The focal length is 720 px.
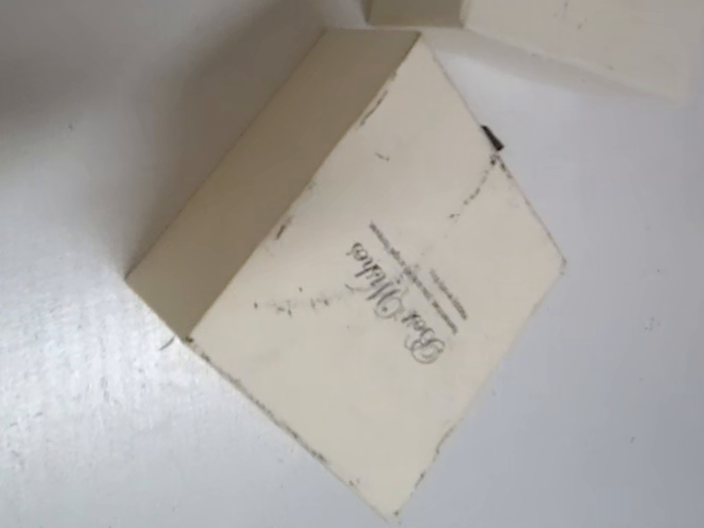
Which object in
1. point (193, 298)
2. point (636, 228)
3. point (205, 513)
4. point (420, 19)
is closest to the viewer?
point (193, 298)

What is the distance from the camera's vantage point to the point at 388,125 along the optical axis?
151 mm

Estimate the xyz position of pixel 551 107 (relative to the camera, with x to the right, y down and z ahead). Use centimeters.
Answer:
(6.1, -4.7, 23.1)

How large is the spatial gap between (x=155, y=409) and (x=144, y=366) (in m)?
0.011

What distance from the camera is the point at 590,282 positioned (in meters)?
0.266

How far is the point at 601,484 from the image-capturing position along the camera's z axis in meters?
0.303

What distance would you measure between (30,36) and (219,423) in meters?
0.101

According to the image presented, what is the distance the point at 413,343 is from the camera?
0.560 ft

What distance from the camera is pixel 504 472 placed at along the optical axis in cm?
26.4

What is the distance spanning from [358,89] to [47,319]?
8.2 cm

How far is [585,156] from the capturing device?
248 millimetres

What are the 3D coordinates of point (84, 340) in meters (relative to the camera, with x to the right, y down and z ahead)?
(-0.061, 0.016, 0.158)

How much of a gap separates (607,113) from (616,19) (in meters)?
0.066

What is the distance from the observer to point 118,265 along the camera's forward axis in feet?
0.519

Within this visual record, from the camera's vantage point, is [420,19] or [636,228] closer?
[420,19]

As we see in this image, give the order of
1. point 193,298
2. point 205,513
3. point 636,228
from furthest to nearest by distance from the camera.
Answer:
point 636,228
point 205,513
point 193,298

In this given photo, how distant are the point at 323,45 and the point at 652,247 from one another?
0.166 m

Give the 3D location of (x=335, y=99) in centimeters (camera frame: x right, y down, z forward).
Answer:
(-0.4, -3.4, 15.5)

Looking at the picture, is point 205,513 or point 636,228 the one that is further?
point 636,228

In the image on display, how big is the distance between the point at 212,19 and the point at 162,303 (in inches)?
2.39

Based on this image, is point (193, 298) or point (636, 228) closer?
point (193, 298)

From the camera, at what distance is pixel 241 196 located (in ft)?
0.502

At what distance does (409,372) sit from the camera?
0.565 ft
